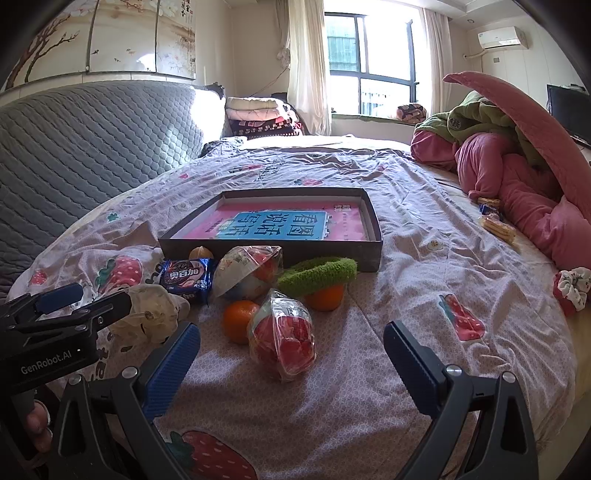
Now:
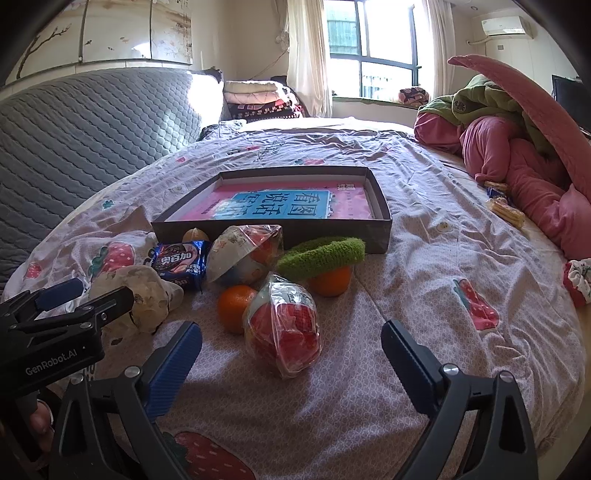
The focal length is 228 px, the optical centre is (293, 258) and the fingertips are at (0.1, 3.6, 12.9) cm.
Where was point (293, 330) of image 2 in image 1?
[291, 339]
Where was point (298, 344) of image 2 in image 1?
[296, 351]
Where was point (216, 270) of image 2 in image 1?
[222, 286]
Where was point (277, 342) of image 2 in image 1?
[278, 348]
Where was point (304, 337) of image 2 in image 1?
[301, 345]
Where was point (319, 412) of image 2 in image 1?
[314, 412]
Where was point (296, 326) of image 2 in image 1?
[294, 335]
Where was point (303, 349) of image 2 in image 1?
[299, 355]
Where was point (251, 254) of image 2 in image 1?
[254, 272]
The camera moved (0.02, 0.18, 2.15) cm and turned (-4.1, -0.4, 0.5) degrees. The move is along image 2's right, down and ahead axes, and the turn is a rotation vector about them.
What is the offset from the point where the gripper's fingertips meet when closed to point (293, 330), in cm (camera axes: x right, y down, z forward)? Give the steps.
In image 1: (291, 339)
Lens distortion: small
Corrected for the turn = (291, 339) rotated by (4.1, 0.4, -0.5) degrees = (293, 321)
Shift in y = 321 - 330 = -9 px, too small to triangulate
Estimated depth: about 11.6 cm
Right of the camera = (x - centre x) * depth / focal length = (293 - 293) * 11.6 / 228 = 0.0 cm
Down from the camera = (y - centre y) * depth / focal length = (330 - 258) * 11.6 / 228 = 3.7 cm
From the fingertips = (right, down, depth) - fingertips = (0.0, 3.7, 11.6) - (0.1, 3.6, 12.9) = (-0.1, 0.1, -1.3) cm
Between the fingers? yes
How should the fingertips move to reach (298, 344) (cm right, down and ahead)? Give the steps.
In image 1: (296, 351)
Lens distortion: too large to triangulate
Estimated depth: about 11.4 cm
Right of the camera: about 0.3 cm
Down from the camera: about 4.5 cm
From the fingertips = (right, down, depth) - fingertips = (0.3, 4.5, 11.4) - (0.1, 3.6, 12.9) = (0.2, 0.9, -1.5) cm
Between the fingers? yes
